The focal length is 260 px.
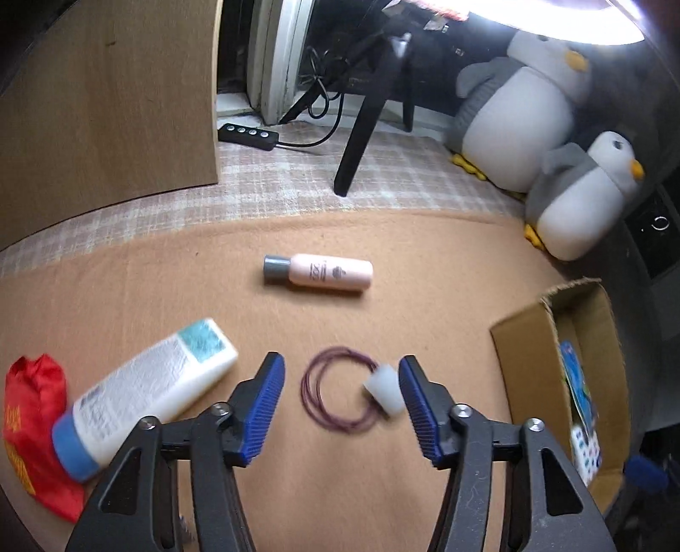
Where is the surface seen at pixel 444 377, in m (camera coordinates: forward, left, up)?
(0.175, -0.076, -0.065)

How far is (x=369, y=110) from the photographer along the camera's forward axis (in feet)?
0.61

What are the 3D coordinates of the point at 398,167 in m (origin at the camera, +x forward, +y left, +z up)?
(0.271, -0.065, 0.139)

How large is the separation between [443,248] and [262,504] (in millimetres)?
247

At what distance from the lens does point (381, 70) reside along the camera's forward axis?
163 millimetres

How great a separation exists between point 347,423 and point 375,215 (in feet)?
0.55

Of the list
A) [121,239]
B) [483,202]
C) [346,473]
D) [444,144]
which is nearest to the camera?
[346,473]

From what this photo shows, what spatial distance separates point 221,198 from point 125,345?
0.14 meters

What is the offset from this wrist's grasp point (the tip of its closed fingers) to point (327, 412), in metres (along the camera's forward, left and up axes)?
(0.018, 0.009, -0.041)

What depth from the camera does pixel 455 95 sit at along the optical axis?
282 millimetres

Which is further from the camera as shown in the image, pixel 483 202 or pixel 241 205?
pixel 483 202

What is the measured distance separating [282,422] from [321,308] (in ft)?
0.26

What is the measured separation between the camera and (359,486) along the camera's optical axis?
13.1 cm

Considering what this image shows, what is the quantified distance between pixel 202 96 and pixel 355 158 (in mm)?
141

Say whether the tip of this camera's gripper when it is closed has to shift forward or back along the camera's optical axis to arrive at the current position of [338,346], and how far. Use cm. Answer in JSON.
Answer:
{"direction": "forward", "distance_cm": 3.7}

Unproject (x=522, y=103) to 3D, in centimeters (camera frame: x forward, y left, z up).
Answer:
(19.9, -21.9, 22.6)

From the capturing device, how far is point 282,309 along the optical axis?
169mm

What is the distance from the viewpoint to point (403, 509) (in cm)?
12.7

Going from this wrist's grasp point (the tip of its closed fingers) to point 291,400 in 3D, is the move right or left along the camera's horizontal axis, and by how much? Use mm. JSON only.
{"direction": "left", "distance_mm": 30}

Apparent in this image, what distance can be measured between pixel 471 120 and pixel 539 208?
14.5 cm

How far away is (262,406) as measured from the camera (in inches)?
3.35

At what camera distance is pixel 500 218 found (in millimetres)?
279

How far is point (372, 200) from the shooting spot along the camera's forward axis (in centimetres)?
23.3

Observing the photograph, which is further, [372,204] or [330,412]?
[372,204]

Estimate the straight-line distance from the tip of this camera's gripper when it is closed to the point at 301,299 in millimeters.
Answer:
59

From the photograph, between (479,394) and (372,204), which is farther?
(372,204)

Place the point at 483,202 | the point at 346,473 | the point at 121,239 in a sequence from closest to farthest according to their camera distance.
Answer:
the point at 346,473
the point at 121,239
the point at 483,202
